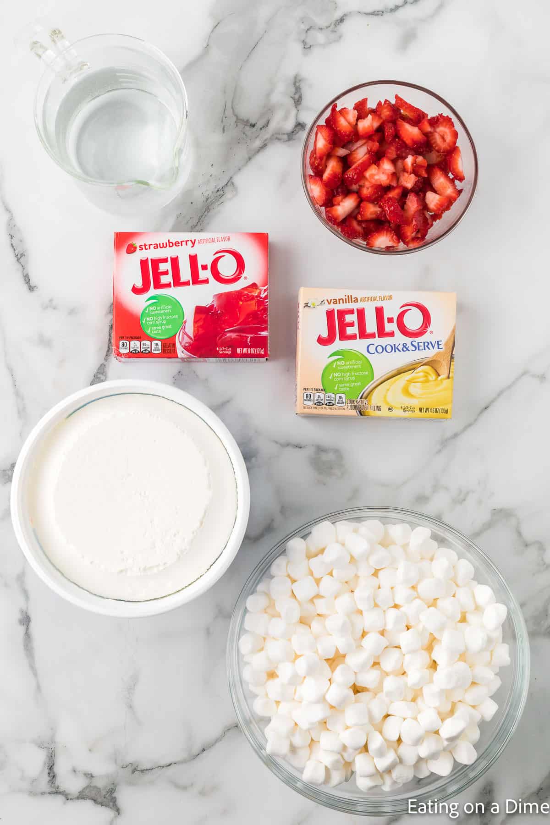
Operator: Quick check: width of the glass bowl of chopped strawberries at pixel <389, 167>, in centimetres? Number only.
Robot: 11.3
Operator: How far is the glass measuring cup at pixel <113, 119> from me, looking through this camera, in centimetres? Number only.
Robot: 59.5
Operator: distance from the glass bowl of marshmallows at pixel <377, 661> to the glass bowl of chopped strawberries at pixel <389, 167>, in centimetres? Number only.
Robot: 30.3
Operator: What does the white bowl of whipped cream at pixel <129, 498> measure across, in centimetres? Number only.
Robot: 14.2
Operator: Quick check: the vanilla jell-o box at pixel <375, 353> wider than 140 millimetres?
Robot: nope
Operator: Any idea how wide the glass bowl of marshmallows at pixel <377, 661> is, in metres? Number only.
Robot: 0.183
